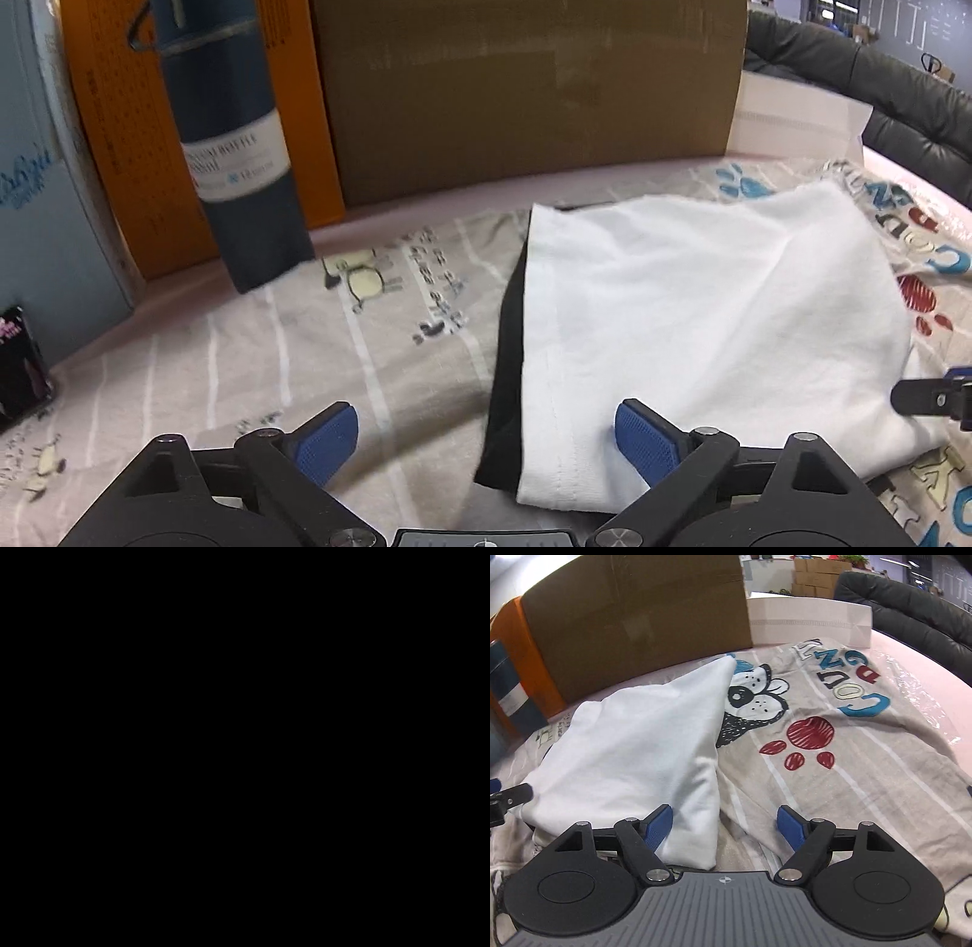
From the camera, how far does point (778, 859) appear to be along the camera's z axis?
13.0 cm

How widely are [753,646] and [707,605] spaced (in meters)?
0.124

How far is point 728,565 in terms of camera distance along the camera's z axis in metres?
0.275

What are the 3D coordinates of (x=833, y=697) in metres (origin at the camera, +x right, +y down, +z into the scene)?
(0.120, -0.064, 0.217)

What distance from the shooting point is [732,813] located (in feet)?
0.508

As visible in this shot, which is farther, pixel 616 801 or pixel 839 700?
pixel 839 700

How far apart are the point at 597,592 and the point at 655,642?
152mm

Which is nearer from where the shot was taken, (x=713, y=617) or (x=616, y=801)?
(x=616, y=801)

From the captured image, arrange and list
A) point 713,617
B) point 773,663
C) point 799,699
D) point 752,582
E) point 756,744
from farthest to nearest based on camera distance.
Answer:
point 752,582 → point 713,617 → point 773,663 → point 799,699 → point 756,744

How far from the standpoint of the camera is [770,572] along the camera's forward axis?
2.016 metres

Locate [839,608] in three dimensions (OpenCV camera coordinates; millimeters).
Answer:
(227, -285, 325)

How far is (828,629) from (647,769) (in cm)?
41.7

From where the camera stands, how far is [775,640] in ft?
1.299

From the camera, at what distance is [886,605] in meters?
0.886

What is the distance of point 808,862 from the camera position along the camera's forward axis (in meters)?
0.062

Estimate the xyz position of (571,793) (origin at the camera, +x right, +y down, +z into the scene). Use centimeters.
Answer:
(-13.4, 3.3, 16.5)

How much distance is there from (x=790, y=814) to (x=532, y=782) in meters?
0.261

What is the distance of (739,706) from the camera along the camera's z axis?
25.0 cm

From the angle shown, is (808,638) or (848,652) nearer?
(848,652)

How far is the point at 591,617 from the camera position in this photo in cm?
29.0

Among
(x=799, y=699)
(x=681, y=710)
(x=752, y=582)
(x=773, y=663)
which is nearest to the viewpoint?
(x=681, y=710)

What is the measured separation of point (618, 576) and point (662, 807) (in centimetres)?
37.5

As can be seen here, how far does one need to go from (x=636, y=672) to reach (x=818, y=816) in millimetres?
395
